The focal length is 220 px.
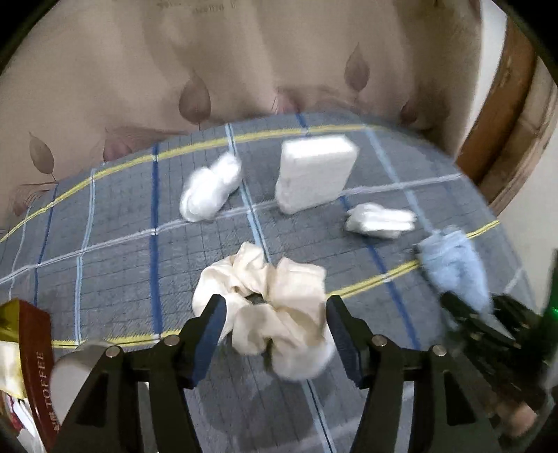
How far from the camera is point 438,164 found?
0.273 meters

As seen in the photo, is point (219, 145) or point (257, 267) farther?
point (219, 145)

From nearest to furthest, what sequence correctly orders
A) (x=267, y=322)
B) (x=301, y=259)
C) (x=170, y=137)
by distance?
(x=267, y=322), (x=301, y=259), (x=170, y=137)

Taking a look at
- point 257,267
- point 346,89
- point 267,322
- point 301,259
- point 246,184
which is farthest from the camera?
point 346,89

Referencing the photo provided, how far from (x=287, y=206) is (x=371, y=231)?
0.081 metres

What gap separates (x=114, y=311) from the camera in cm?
14.6

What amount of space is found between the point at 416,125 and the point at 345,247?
41.0cm

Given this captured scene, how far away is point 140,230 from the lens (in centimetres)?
19.1

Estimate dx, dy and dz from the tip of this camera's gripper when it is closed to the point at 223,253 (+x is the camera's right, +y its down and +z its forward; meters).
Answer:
(-0.045, -0.022, 0.054)

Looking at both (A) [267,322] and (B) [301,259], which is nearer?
(A) [267,322]

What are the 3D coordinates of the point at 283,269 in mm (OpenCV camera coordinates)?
(5, 19, 138)

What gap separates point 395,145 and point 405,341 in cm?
28.1

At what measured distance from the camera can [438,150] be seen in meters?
0.322

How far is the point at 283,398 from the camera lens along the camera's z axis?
123 millimetres

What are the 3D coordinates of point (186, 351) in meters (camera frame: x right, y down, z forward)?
(-0.034, 0.042, 0.069)

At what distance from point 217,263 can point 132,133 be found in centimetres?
24.5

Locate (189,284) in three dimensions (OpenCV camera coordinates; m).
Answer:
(-0.072, 0.037, 0.167)

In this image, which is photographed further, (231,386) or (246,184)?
(246,184)

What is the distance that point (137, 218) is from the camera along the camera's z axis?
7.79 inches

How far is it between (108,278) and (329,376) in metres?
0.214

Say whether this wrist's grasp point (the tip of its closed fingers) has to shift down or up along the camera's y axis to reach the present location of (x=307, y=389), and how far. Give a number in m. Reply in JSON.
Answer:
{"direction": "down", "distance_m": 0.074}

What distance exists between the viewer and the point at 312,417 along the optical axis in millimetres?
114

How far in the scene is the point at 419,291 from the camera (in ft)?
0.563

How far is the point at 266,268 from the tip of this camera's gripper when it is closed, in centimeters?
2.4

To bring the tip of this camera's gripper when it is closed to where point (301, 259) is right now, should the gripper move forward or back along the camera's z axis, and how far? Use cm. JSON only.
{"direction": "forward", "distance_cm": 5.5}

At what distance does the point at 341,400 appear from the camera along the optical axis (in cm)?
12.2

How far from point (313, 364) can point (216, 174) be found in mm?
178
